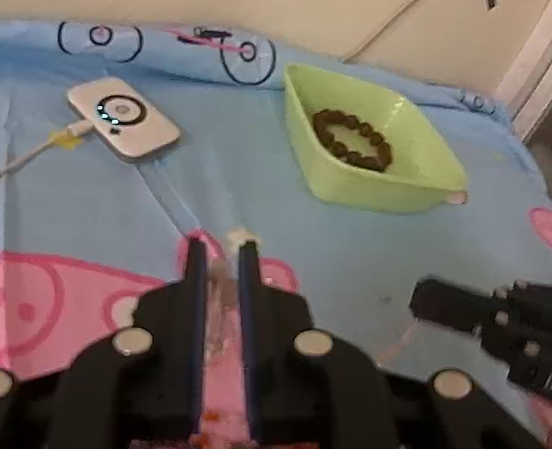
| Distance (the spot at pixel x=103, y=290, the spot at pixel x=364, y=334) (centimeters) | 17.9 |
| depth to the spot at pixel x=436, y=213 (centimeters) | 45.6 |
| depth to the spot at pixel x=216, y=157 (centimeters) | 37.3 |
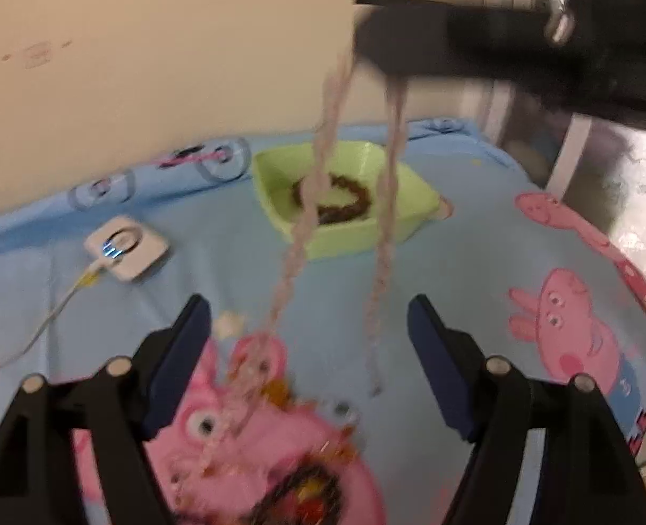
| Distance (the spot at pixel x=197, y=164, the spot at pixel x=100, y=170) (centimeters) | 12.8 |
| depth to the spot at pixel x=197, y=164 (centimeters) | 35.7 |
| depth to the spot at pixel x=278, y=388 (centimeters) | 22.0 |
